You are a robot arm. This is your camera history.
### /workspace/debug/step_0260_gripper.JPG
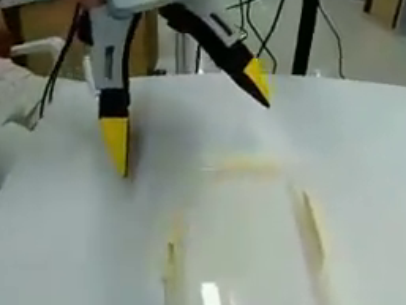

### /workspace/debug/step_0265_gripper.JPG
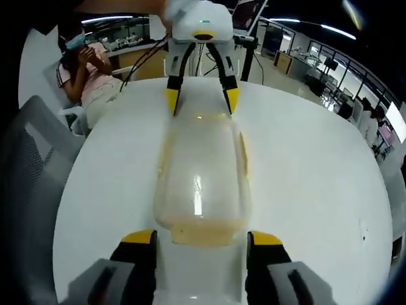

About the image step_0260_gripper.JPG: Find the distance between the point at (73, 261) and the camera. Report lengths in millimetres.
about 226mm
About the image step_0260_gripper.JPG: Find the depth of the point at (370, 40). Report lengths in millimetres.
about 3339mm
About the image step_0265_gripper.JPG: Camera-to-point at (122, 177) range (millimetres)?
about 164mm
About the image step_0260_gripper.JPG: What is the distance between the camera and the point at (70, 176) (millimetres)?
about 303mm
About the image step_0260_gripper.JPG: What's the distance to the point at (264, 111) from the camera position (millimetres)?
about 399mm
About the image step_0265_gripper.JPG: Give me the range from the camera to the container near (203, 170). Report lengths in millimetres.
about 180mm
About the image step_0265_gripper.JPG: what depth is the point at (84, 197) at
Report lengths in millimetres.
about 137mm
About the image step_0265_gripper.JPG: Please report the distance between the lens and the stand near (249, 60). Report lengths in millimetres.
about 541mm
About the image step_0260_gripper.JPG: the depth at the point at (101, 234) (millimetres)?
about 246mm
